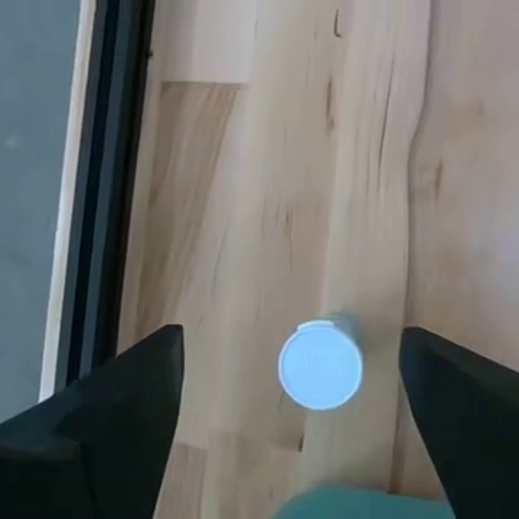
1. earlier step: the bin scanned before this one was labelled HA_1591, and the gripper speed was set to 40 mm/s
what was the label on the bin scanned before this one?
the bin was labelled HA_1591.
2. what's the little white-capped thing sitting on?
a wooden surface
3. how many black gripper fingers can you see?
there are two black gripper fingers.
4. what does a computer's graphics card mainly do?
it mainly handles drawing images and video for the screen.
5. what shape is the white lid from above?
round, like a circle
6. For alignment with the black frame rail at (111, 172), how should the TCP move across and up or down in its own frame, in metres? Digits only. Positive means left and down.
[+0.073, -0.023]
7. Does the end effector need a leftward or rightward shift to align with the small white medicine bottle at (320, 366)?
right
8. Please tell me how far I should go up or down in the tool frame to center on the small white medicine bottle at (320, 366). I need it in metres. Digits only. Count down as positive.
+0.023
